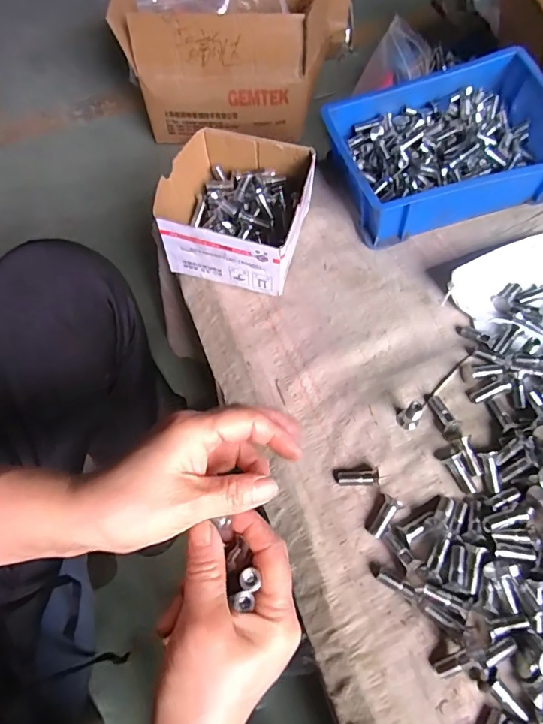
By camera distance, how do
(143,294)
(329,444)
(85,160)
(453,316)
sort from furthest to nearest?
(85,160) > (143,294) > (453,316) > (329,444)

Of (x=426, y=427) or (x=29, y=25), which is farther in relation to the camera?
(x=29, y=25)

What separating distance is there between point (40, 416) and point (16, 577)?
134mm

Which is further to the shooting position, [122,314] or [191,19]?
[191,19]

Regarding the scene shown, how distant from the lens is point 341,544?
392 millimetres

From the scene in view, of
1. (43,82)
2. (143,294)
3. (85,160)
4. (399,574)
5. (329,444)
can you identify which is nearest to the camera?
(399,574)

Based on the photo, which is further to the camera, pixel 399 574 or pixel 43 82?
pixel 43 82

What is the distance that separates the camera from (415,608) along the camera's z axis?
0.368m

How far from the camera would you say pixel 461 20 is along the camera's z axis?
141.0 centimetres

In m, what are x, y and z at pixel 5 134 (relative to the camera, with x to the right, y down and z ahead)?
(-0.679, -0.582, 1.177)

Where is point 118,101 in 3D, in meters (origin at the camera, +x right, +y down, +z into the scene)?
(-0.397, -0.678, 1.179)

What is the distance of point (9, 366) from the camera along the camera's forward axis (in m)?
0.382

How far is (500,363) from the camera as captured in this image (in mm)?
451

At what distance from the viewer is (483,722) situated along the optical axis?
339 mm

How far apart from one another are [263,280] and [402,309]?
0.501 ft

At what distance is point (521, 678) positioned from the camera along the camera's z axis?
1.130 ft

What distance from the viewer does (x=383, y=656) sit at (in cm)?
35.6

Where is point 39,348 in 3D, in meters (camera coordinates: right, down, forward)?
(-0.189, -0.012, 0.387)

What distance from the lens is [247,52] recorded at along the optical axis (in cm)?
89.9

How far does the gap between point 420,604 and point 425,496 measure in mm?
84

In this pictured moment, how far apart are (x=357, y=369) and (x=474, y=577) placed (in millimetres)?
201

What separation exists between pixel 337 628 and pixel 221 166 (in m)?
0.473

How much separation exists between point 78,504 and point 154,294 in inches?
25.01
